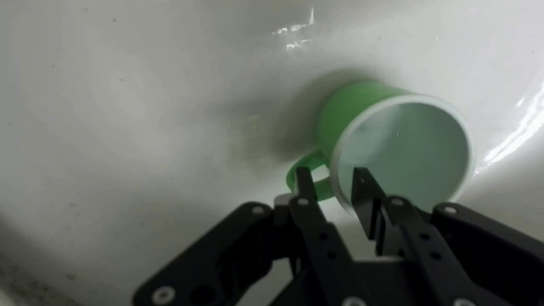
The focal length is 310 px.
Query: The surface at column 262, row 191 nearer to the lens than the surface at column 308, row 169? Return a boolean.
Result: False
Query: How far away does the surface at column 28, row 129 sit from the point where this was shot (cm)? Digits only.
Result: 15
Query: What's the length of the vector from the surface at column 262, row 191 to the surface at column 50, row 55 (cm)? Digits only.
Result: 15
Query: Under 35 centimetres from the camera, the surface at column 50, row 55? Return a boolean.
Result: True
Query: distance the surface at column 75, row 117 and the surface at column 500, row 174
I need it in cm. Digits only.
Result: 30
